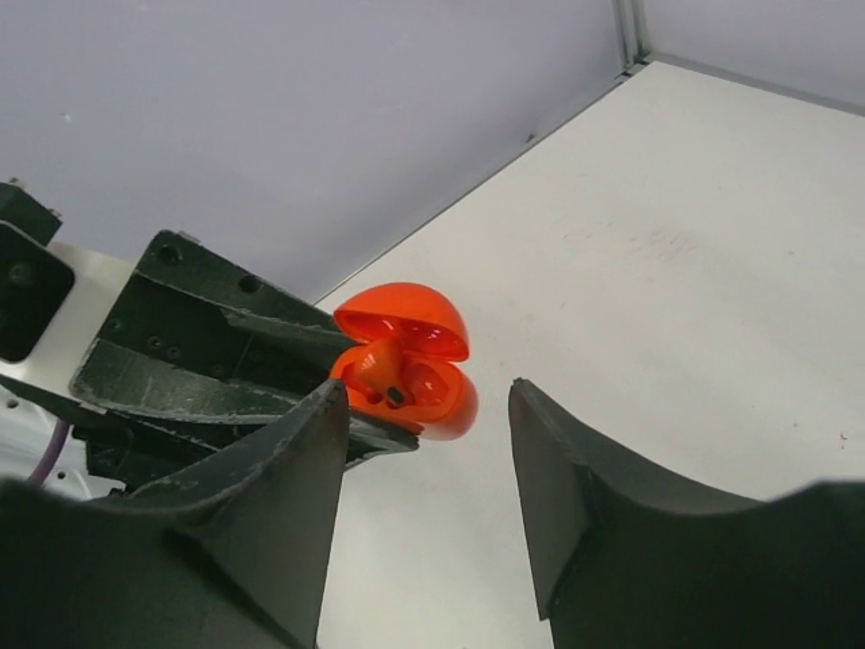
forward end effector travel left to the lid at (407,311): 0.02m
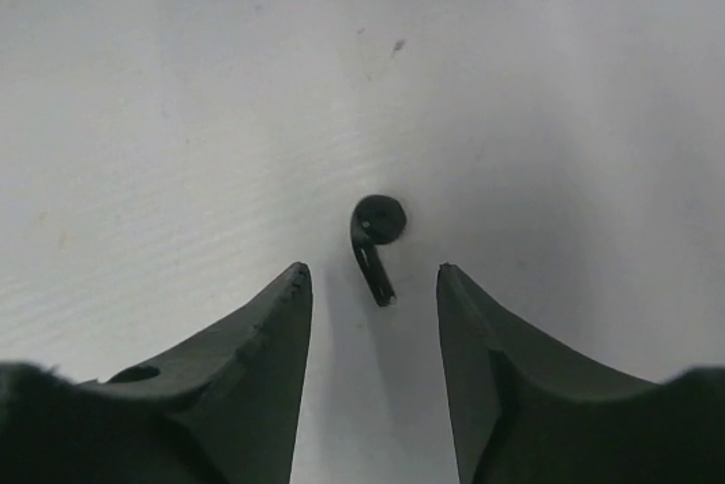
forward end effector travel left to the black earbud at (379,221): 0.02m
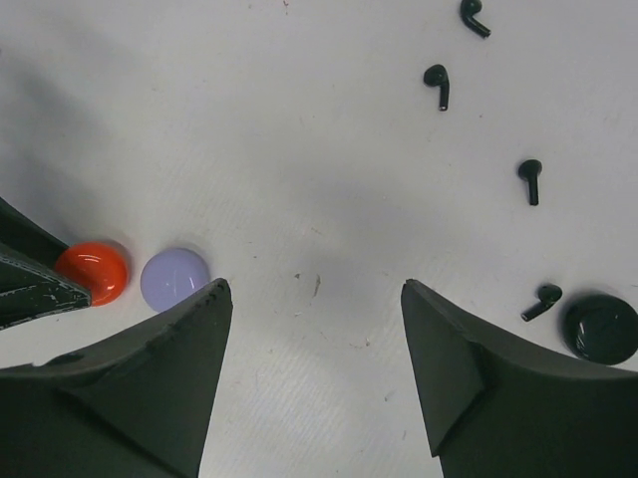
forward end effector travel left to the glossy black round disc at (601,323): 0.04m
